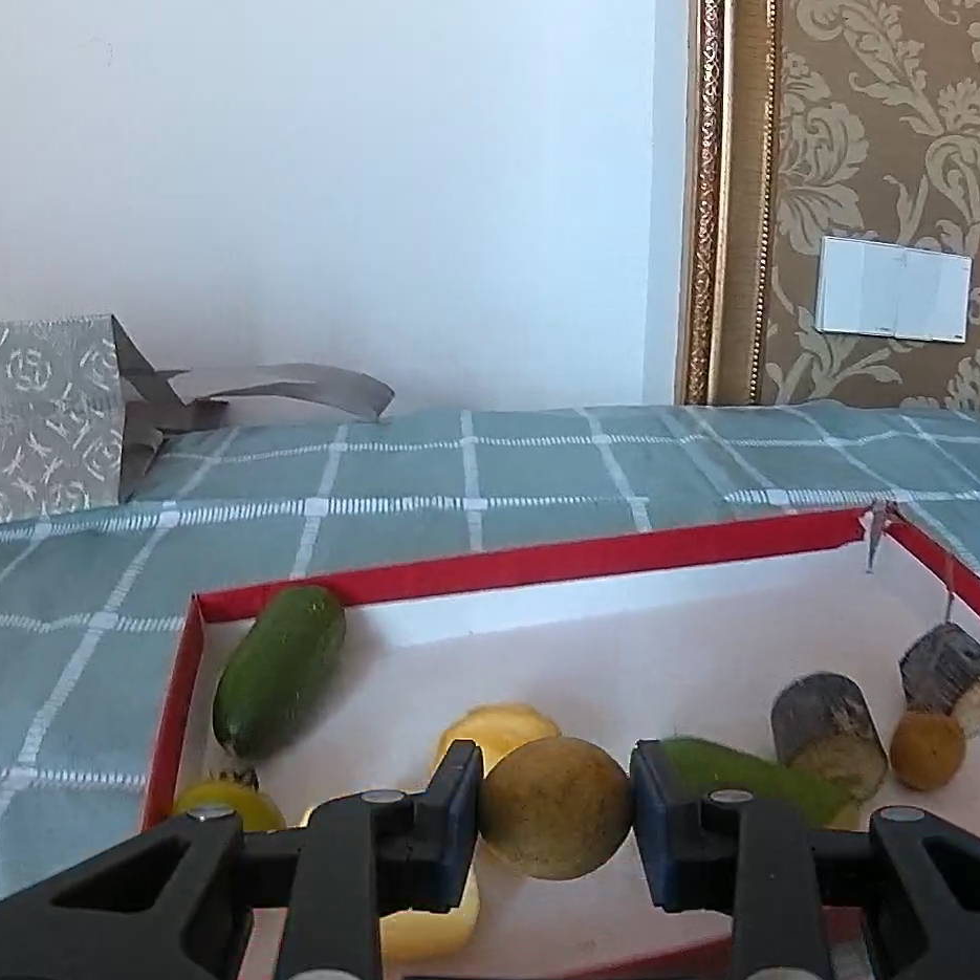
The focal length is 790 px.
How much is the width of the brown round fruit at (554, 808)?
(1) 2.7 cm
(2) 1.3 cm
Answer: (1)
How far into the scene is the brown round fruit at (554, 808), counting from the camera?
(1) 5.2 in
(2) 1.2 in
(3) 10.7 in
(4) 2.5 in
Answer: (1)
